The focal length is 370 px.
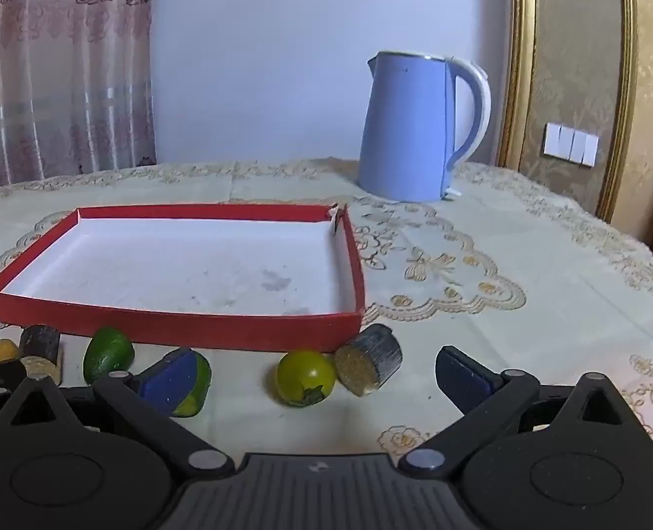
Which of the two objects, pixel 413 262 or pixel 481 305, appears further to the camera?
pixel 413 262

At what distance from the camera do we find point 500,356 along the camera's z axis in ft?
0.826

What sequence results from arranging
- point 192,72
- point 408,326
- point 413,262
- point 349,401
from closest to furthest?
point 349,401 → point 408,326 → point 413,262 → point 192,72

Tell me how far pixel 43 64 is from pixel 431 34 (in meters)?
1.141

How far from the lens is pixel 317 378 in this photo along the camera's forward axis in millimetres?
198

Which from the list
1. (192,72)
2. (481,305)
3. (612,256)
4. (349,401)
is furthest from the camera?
(192,72)

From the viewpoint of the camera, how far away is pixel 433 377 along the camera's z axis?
0.764 feet

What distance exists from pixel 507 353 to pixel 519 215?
1.191 feet

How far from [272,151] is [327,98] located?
10.30 inches

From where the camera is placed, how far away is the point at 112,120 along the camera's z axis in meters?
1.105

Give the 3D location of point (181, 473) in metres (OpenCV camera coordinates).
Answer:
(-0.025, 0.037, 0.054)

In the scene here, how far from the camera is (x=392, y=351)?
0.218m

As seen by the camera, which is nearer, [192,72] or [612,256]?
[612,256]

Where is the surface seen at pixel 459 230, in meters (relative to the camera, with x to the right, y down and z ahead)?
(0.173, -0.045, 0.460)

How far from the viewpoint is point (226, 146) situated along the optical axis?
1239mm

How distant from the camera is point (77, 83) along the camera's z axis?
2.936 feet

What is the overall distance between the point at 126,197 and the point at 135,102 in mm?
944

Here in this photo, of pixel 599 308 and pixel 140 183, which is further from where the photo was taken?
pixel 140 183

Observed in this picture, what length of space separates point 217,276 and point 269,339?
0.366 feet

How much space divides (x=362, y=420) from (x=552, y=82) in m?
1.009

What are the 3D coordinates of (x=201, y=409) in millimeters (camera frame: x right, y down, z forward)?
(-73, 85, 198)

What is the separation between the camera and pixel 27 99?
70.6 centimetres

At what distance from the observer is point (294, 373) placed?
0.655 feet
